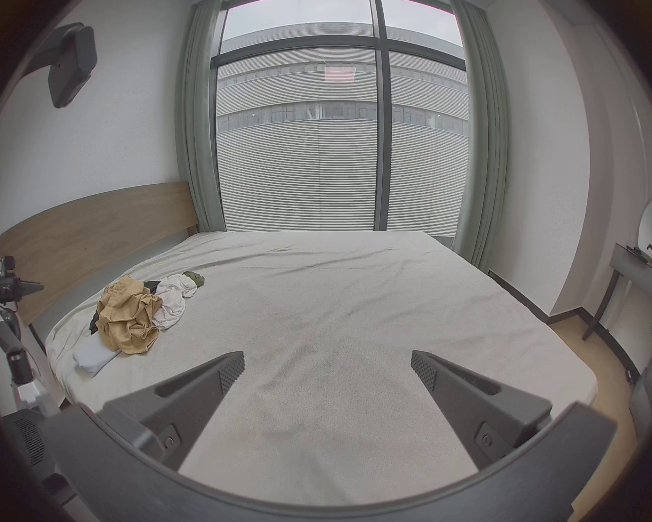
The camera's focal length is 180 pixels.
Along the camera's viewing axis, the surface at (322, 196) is 4.8 ft out.
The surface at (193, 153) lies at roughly 3.7 ft from the camera.
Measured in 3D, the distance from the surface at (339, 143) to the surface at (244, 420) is 5.3 ft.
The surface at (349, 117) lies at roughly 3.9 ft from the camera.
